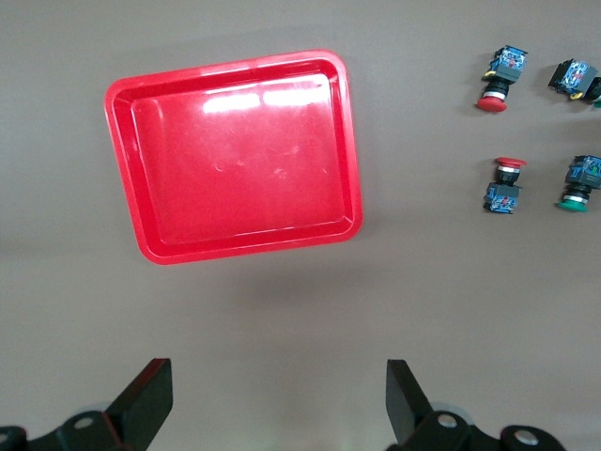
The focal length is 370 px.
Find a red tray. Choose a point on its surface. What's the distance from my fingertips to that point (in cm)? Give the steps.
Where the fingertips would meet: at (280, 367), depth ≈ 16.4 cm
Red tray: at (235, 156), depth ≈ 52.6 cm
Ahead = object depth - fingertip depth = 52.6 - 16.4 = 36.2 cm
Right of the fingertips ≈ -8.8 cm
Down from the fingertips ≈ -16.8 cm
Straight-line distance = √(ahead² + right² + down²) = √(36.2² + (-8.8)² + (-16.8)²) = 40.9 cm
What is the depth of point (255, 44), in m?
0.497
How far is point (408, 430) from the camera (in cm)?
11.7
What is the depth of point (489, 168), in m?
0.535
